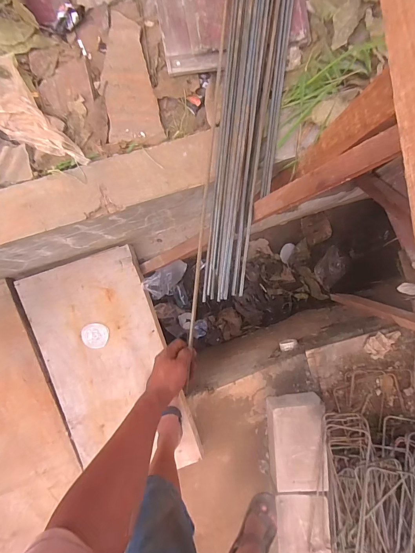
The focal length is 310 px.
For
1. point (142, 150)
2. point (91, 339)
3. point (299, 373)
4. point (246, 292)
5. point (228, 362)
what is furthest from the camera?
point (246, 292)

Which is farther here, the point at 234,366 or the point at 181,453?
the point at 234,366

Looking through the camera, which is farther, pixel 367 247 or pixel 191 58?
pixel 367 247

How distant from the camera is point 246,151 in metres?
0.668

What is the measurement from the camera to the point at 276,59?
2.196 feet

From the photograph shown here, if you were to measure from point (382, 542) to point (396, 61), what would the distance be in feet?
4.670

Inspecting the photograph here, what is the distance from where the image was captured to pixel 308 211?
52.13 inches

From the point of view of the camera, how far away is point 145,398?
1.665 ft

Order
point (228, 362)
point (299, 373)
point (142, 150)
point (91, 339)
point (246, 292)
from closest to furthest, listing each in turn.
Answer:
1. point (142, 150)
2. point (91, 339)
3. point (299, 373)
4. point (228, 362)
5. point (246, 292)

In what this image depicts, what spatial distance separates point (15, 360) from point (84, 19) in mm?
1042

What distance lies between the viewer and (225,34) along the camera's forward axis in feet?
2.128

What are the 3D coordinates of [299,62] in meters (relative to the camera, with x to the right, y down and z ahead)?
(0.197, -0.458, 0.662)

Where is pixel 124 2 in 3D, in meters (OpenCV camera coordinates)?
(-0.180, -0.598, 0.675)

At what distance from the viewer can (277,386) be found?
3.967ft

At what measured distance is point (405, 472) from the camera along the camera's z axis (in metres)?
1.067

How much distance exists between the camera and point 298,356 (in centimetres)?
122.3

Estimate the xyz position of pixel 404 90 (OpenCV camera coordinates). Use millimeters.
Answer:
(211, -198, 331)

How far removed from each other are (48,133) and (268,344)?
117.5 centimetres

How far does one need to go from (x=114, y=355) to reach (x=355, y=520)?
103.7cm

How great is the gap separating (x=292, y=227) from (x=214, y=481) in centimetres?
120.6

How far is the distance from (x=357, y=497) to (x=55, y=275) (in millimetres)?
1316

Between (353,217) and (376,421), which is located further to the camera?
(353,217)

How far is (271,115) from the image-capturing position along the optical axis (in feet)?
2.233
